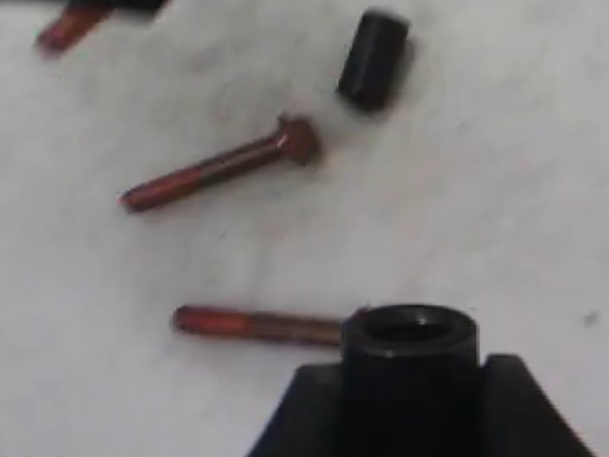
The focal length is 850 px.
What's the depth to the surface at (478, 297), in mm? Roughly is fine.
about 249 millimetres
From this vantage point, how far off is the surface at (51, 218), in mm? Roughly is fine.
about 296 millimetres
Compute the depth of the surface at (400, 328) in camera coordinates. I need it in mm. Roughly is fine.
about 112 millimetres
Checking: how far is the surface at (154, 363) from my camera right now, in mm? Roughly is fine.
about 277 millimetres
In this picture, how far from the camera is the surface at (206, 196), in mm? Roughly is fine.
about 280 millimetres
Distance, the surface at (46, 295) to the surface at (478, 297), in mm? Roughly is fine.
about 140 millimetres
